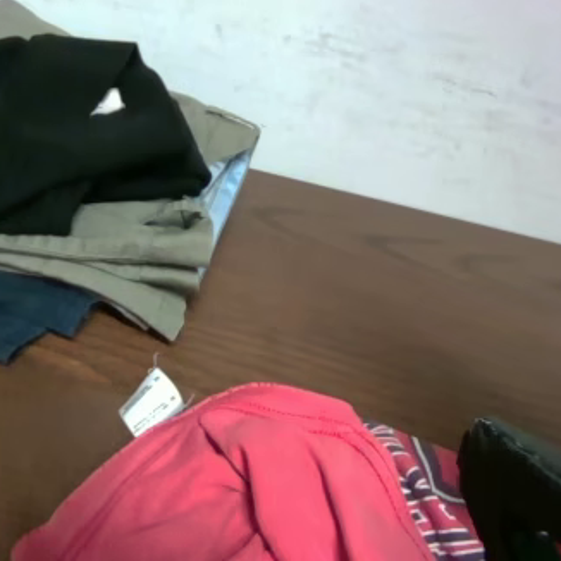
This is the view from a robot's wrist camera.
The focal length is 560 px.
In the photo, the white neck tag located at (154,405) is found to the left of the gripper.
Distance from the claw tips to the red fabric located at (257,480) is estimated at 157 millimetres.
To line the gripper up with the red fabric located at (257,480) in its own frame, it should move 25 millimetres right and 119 millimetres down.
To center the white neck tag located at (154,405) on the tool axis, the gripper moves 25 millimetres left and 139 millimetres down.
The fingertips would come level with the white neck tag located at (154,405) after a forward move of 170 millimetres.
